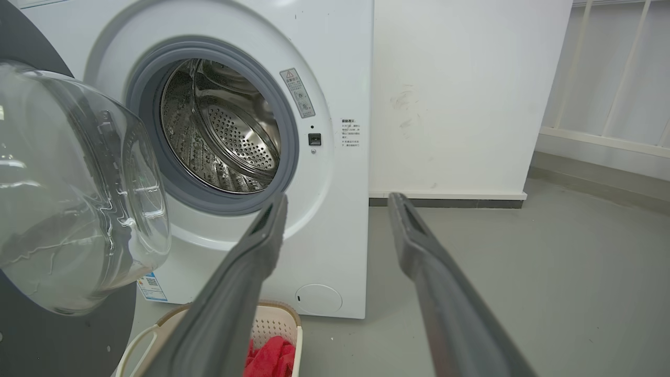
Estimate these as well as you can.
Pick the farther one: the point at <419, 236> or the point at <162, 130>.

point at <162, 130>

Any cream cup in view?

Nope

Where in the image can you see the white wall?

<460, 95>

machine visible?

Yep

